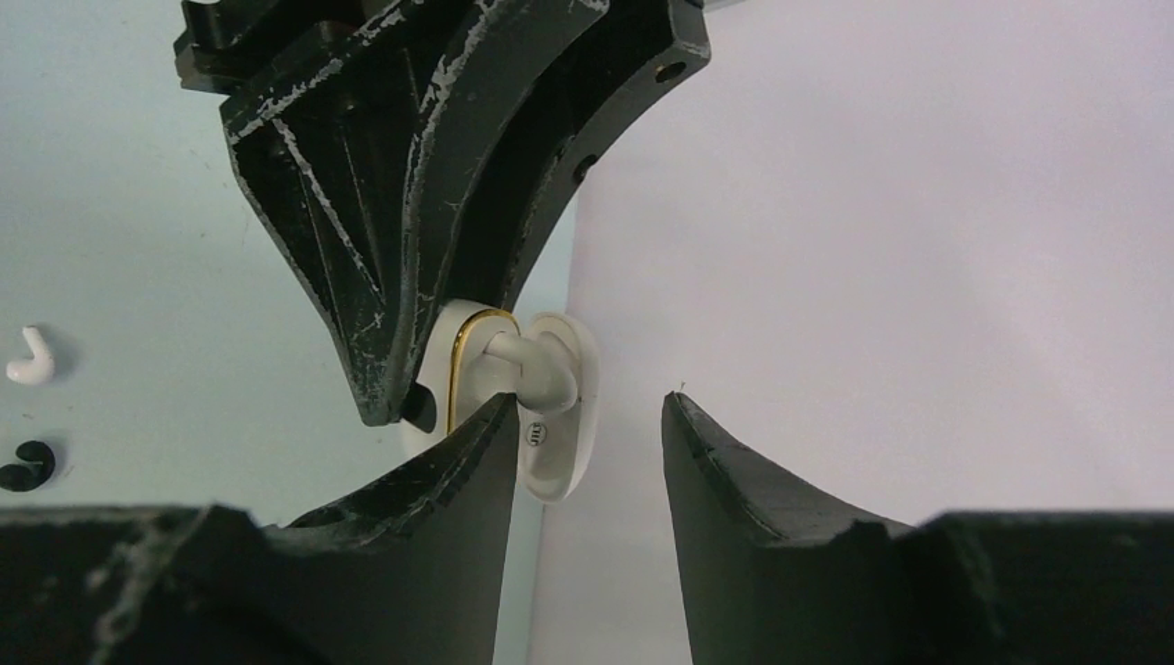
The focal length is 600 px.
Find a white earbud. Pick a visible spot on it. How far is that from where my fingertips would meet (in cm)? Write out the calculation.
Where the fingertips would meet: pixel (589, 404), depth ≈ 14.9 cm
White earbud: pixel (31, 370), depth ≈ 32.3 cm
Forward = object depth - fingertip depth = 32.3 - 14.9 = 17.4 cm
Right of the fingertips ≈ -30.7 cm
Down from the fingertips ≈ 0.2 cm
Total distance = √(forward² + right² + down²) = √(17.4² + (-30.7)² + 0.2²) = 35.3 cm
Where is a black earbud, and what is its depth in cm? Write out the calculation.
Position in the image: (22, 477)
Edges: (27, 442), (27, 489)
Size in the image = 489 - 442 = 47 px
Real size ≈ 2.5 cm
Distance = focal length · real size / size in the image = 600 · 2.5 / 47 = 31.9 cm
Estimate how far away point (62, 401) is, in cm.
33.6
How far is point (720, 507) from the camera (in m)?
0.080
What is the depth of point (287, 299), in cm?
44.7
